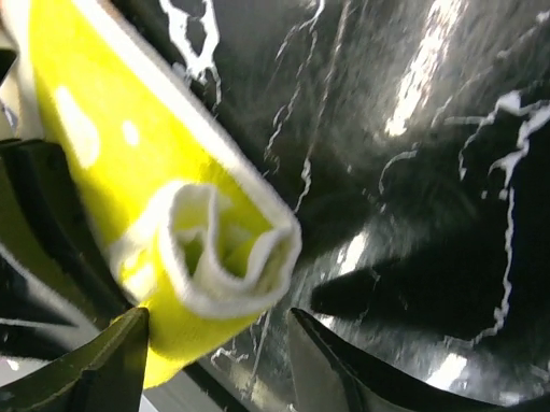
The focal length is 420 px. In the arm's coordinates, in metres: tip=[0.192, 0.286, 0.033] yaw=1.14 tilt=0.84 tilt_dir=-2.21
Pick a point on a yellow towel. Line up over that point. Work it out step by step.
Yellow towel: at (199, 239)
Where the gripper would land: (216, 317)
Gap right in the image: about -0.005 m
Gap up in the image: about 0.033 m
Image right, in the arm's axes = (cos(yaw), sin(yaw)) = (cos(1.14), sin(1.14)) = (0.418, 0.909)
Image up, in the arm's axes = (-sin(yaw), cos(yaw)) = (-0.909, 0.418)
Move = gap right * image right + gap up * image up = -0.005 * (0.418, 0.909) + 0.033 * (-0.909, 0.418) = (-0.032, 0.009) m
Goal = tip + move = (0.192, 0.286) + (-0.032, 0.009) = (0.160, 0.295) m
Distance to move = sqrt((-0.032)^2 + 0.009^2) = 0.033 m
Already lined up (within 0.02 m)? 0.033 >= 0.02, so no
